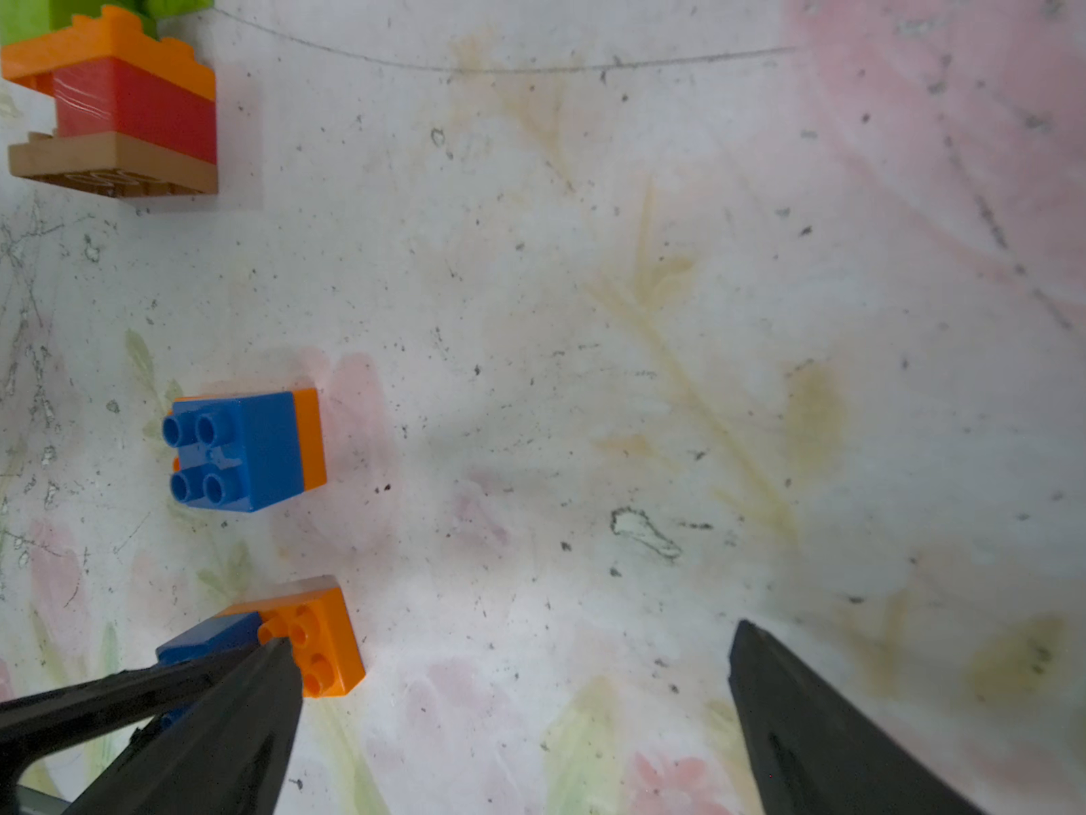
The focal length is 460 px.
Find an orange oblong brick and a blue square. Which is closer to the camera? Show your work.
Orange oblong brick: at (308, 615), depth ~ 15.5 cm
Blue square: at (231, 437), depth ~ 13.2 cm
Compare the depths: 13.2 < 15.5
Closer: blue square
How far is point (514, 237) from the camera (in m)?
0.123
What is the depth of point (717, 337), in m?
0.106
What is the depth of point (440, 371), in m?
0.137
